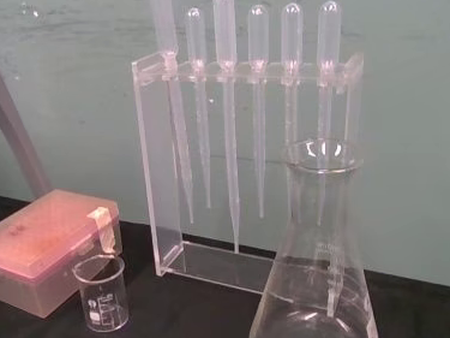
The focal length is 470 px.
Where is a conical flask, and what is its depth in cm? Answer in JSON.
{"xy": [316, 304], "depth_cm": 30.7}
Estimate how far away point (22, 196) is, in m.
1.009
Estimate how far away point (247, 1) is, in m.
0.610
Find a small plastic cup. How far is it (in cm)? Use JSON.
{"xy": [97, 274], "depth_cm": 37.8}
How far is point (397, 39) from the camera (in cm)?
54.3
